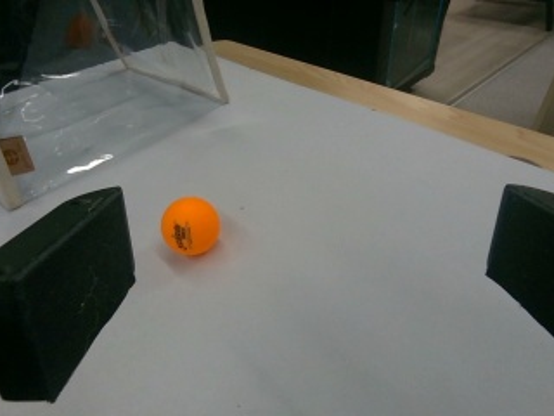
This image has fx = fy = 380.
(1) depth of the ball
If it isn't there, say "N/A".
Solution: It's roughly 0.244 meters from the lens.
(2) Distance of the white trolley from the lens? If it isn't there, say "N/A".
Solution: N/A
